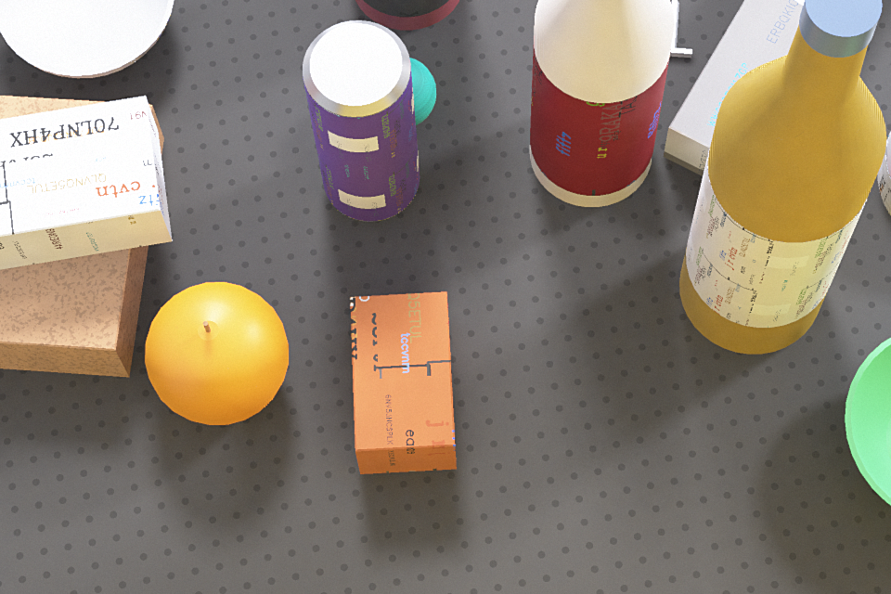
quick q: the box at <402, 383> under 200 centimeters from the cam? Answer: yep
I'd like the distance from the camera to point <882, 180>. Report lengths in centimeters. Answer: 105.8 centimeters or so.
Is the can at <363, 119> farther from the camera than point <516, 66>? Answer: nope
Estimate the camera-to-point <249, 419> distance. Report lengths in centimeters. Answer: Its depth is about 103.3 centimeters.
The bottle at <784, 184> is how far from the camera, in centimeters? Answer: Close to 85.8 centimeters.
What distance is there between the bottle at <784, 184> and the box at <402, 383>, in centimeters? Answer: It's about 23.6 centimeters.
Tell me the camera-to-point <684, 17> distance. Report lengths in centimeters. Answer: Close to 111.4 centimeters.
